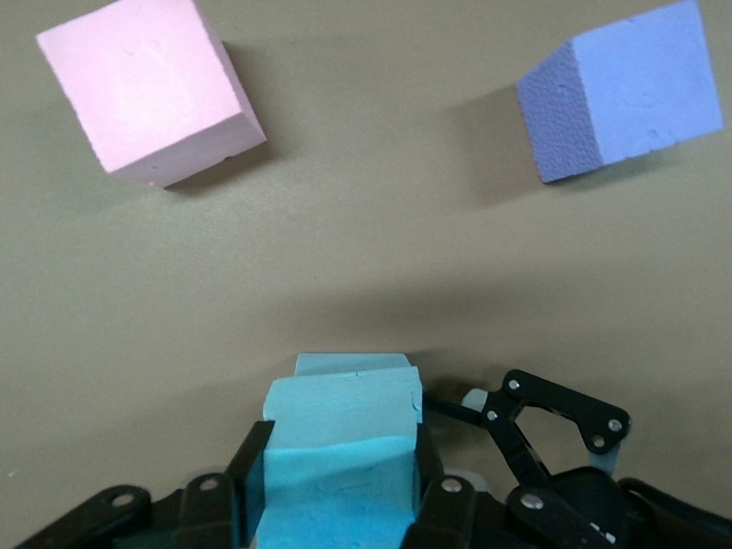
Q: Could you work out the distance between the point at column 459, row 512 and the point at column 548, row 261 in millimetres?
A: About 191 millimeters.
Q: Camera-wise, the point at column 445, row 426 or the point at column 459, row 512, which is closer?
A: The nearer one is the point at column 459, row 512.
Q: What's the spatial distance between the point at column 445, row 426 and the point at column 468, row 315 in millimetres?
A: Somewhere around 68 millimeters.
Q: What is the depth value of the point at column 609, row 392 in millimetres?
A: Somewhere near 272 millimeters.
